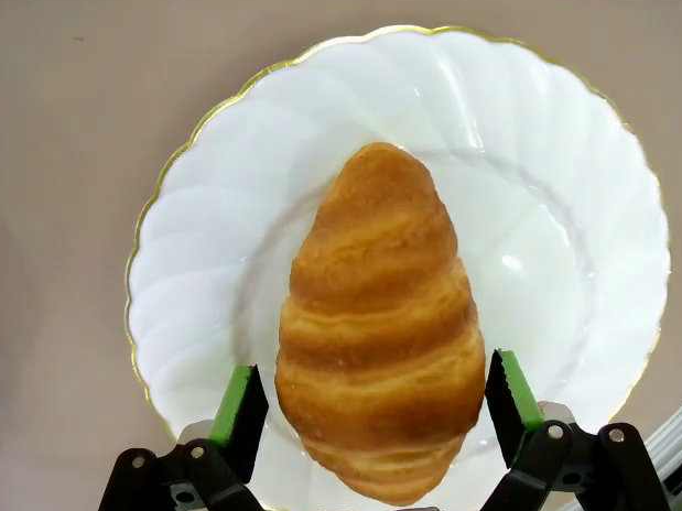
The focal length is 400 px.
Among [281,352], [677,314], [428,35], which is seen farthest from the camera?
[677,314]

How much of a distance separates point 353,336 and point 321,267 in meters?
0.022

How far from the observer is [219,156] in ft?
0.373

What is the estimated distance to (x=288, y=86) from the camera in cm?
10.7

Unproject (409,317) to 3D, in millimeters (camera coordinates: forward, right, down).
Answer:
(105, 18, 17)

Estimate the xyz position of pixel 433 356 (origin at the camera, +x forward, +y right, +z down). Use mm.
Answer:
(105, 25, 28)

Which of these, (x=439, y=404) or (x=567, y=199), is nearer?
(x=439, y=404)

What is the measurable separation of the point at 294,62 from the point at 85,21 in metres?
0.084

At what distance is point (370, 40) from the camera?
0.336ft

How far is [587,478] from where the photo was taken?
0.079 m

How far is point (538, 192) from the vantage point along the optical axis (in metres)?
0.125

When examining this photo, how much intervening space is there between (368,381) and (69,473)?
211 millimetres

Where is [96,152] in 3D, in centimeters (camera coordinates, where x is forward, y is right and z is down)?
(12.2, -8.8, -3.7)

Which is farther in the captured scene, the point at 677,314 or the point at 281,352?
the point at 677,314

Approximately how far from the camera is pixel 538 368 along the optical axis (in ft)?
0.504

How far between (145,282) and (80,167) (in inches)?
2.00

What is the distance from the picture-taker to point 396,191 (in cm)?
10.5

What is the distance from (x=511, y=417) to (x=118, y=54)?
0.570 feet

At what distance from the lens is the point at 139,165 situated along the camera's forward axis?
125mm

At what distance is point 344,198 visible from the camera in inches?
4.33

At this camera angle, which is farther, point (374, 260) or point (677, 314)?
point (677, 314)

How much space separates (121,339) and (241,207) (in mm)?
82

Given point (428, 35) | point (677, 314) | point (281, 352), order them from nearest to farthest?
point (428, 35)
point (281, 352)
point (677, 314)
